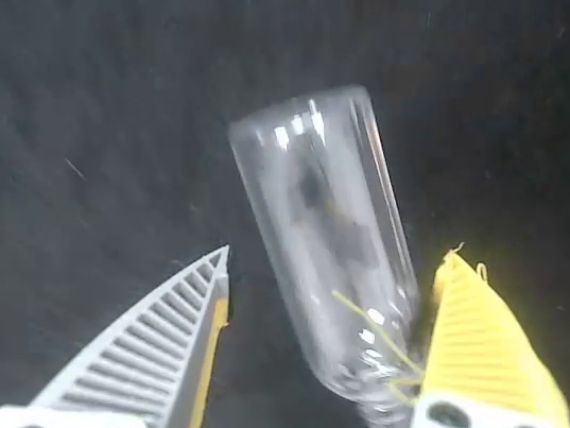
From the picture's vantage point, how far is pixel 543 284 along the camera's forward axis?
6.80 inches

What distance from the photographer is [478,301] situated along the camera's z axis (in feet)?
0.355

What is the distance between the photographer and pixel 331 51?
152 mm

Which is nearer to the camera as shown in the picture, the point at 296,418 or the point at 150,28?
the point at 150,28

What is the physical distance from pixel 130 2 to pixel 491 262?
14.9 cm

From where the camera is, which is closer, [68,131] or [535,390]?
[535,390]

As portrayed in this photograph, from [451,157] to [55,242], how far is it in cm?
14.5

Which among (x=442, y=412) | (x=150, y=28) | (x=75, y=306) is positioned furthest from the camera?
(x=75, y=306)

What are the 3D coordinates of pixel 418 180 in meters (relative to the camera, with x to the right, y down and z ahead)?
(0.046, -0.012, 0.164)

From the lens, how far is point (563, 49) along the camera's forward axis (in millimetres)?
147

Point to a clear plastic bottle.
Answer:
(314, 189)

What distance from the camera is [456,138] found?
158 millimetres

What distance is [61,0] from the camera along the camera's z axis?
152 millimetres

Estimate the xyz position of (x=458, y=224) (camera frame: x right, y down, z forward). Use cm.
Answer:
(6.0, 0.4, 16.8)

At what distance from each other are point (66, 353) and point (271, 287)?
0.088 meters

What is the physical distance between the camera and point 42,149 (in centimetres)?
17.0

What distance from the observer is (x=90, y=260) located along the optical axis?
7.20 inches

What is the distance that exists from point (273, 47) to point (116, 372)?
0.107 metres
